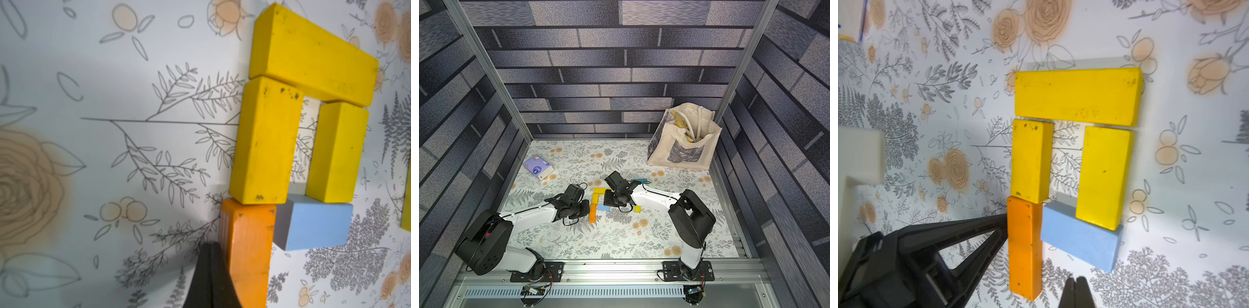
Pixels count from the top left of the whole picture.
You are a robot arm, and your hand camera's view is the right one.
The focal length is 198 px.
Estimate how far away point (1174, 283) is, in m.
0.131
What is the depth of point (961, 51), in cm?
19.2
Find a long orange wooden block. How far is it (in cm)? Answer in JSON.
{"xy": [1024, 247], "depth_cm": 17.1}
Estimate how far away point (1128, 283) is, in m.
0.147
